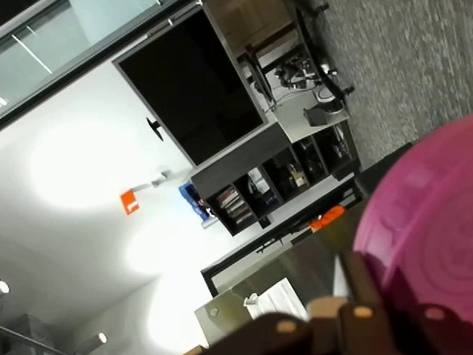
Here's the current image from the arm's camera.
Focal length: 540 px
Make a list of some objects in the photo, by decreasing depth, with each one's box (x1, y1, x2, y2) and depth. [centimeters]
black shelf unit: [192, 122, 358, 235], 505.6 cm
black television screen: [117, 9, 264, 165], 444.3 cm

